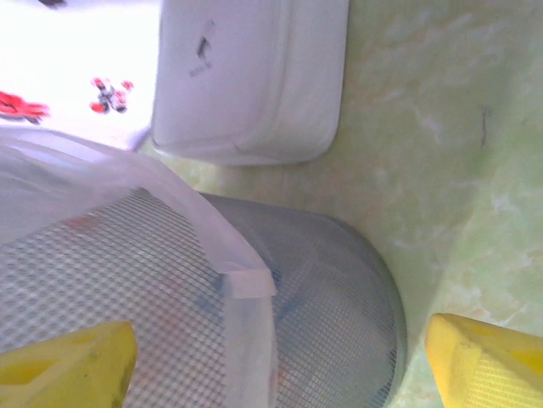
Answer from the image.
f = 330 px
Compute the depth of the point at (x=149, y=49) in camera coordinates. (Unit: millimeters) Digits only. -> 526
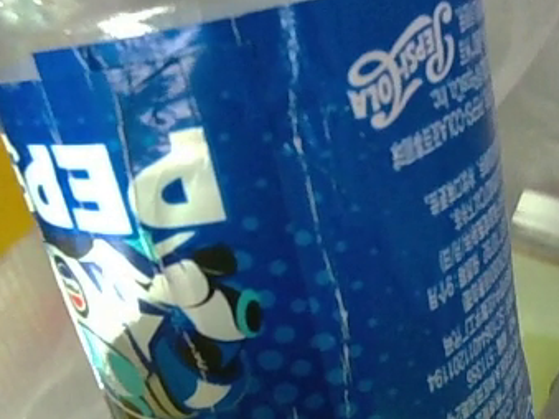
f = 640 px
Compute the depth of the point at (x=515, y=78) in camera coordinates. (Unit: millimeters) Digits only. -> 215
